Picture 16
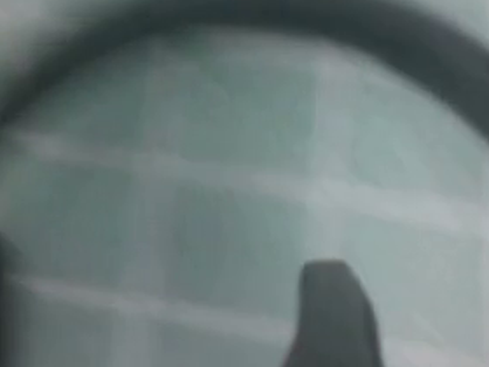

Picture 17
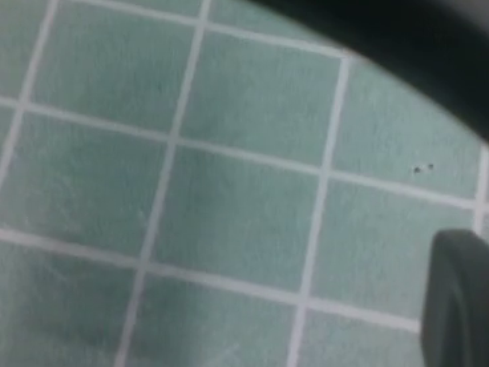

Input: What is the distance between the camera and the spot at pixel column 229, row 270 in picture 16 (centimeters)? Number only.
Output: 33.1
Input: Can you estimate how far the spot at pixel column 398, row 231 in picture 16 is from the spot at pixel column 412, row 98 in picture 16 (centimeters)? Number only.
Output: 4.8
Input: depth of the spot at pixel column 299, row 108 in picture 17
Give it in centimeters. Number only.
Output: 29.7
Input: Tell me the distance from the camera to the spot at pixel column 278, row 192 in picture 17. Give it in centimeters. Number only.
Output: 28.8
